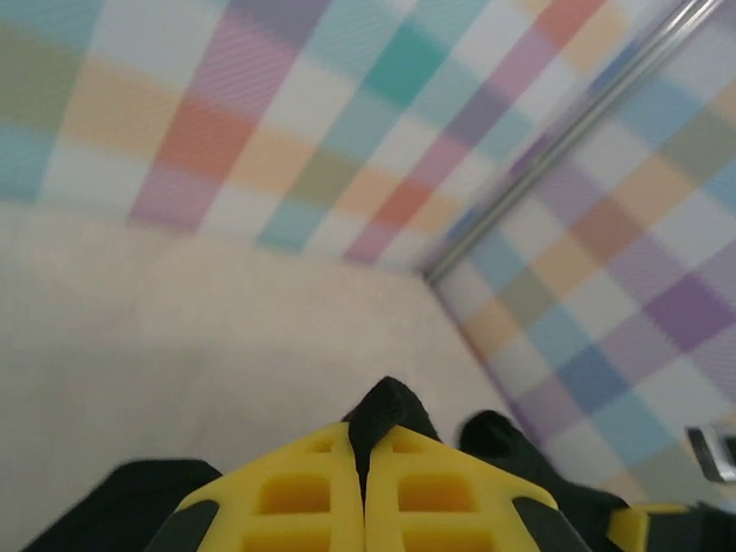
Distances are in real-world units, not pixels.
Operator: What's the distance between pixel (432, 179) and pixel (659, 58)?
Robot: Approximately 40.0 cm.
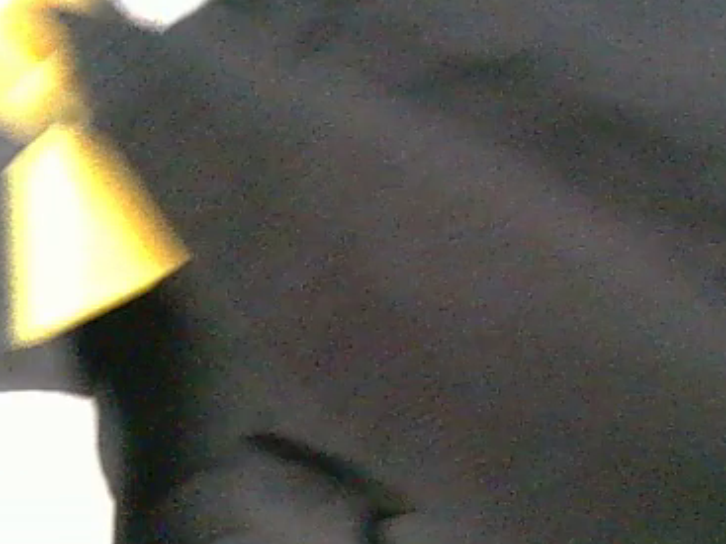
Operator: What's the distance between pixel (50, 347) and pixel (242, 281)?
Robot: Approximately 9.1 cm.
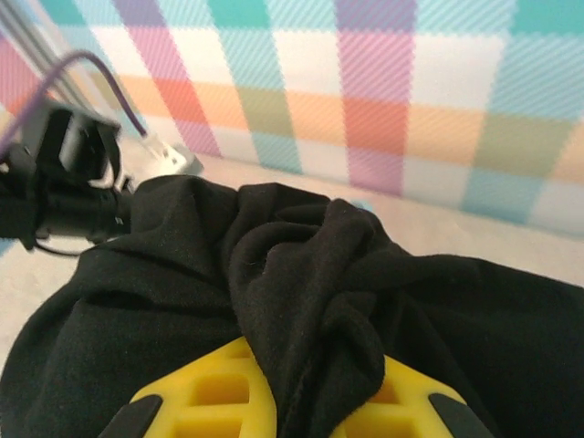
Operator: What's the distance between pixel (502, 262) and pixel (263, 22)?
Robot: Approximately 43.5 cm.
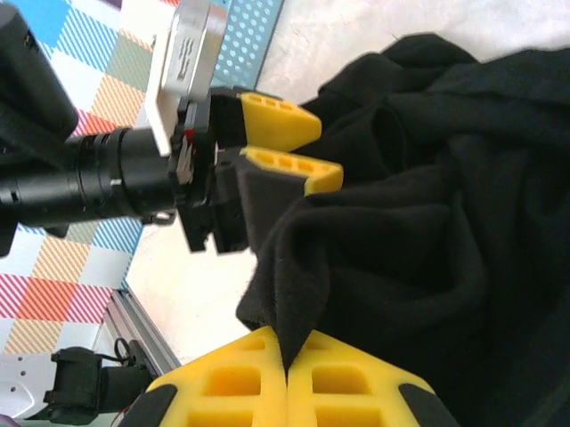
Operator: What's the distance between pixel (150, 279) and pixel (336, 377)?
Robot: Approximately 62.7 cm.
